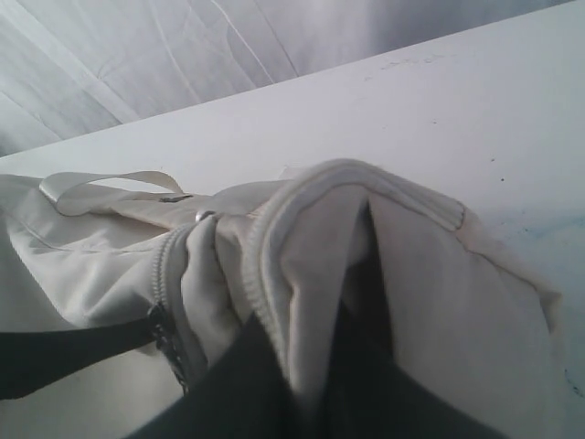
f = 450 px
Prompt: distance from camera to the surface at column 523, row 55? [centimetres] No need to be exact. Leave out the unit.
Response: 45

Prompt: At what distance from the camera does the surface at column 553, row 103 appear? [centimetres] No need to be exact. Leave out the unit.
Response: 40

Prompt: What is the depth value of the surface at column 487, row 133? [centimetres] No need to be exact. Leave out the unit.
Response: 41

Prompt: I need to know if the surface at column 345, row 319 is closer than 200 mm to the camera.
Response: yes

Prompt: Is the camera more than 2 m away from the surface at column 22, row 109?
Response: no

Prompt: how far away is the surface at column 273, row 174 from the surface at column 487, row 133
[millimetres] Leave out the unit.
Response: 230

